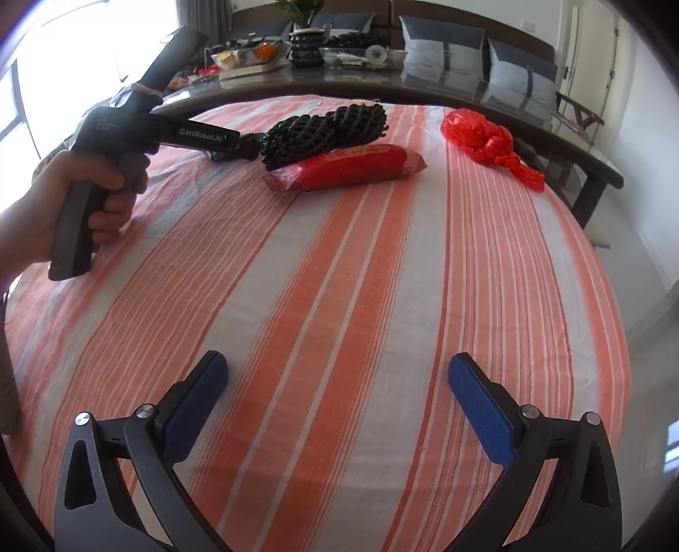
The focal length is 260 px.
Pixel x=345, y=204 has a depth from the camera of 179 millimetres.
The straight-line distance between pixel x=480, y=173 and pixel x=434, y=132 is 107 millimetres.
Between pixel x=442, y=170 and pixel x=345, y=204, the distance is 112 millimetres.
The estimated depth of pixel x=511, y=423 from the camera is 57 millimetres.
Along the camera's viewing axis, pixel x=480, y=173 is 207 millimetres out.
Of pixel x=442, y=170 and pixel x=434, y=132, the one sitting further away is pixel x=434, y=132.
